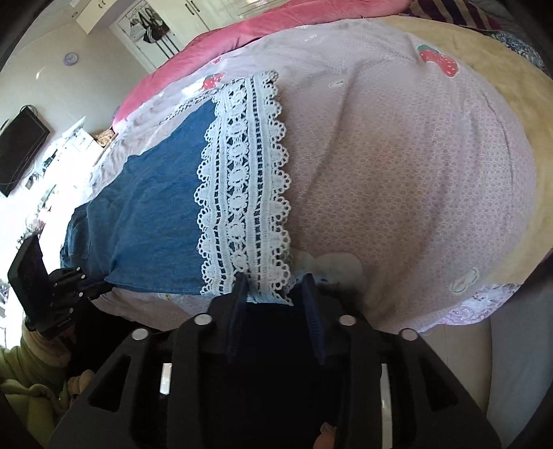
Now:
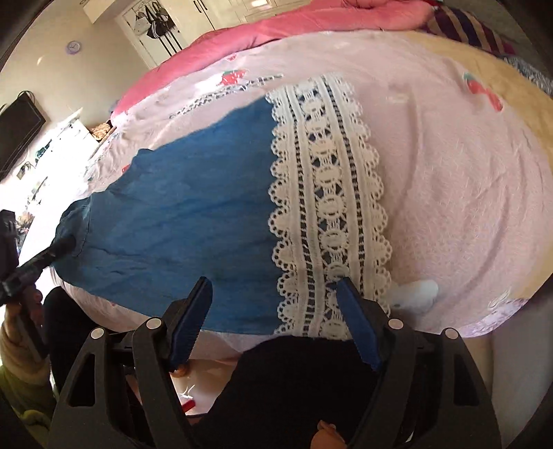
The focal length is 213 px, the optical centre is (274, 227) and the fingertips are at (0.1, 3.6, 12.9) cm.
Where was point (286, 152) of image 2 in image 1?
[209, 156]
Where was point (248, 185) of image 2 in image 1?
[185, 189]
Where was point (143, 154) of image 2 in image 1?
[131, 160]
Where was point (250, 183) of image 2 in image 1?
[187, 187]
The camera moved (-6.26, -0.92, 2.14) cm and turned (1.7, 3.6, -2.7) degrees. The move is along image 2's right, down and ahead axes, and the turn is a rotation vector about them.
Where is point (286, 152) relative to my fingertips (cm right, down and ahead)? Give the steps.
Same point in image 1: (209, 156)
Lens distortion: too large to triangulate
Depth by eye ≈ 14.2 cm
Right of the camera ≈ 0.8 cm
Down from the camera ≈ -5.3 cm
Offset = (right, down, depth) - fingertips = (0.8, -5.3, 14.2) - (0.1, 3.6, 12.9) = (0.7, -8.9, 1.3) cm
Between the fingers? no
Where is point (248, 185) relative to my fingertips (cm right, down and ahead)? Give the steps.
Same point in image 1: (185, 189)
Lens distortion: too large to triangulate
Depth by eye ≈ 14.8 cm
Right of the camera = (x - centre x) * depth / focal length = (248 - 274) * 14.8 / 213 = -1.8 cm
Down from the camera = (y - centre y) * depth / focal length = (185 - 227) * 14.8 / 213 = -2.9 cm
Offset = (right, down, depth) - fingertips = (-1.8, -2.9, 14.8) - (0.1, 3.6, 12.9) = (-1.9, -6.5, 1.9) cm
Between the fingers? no
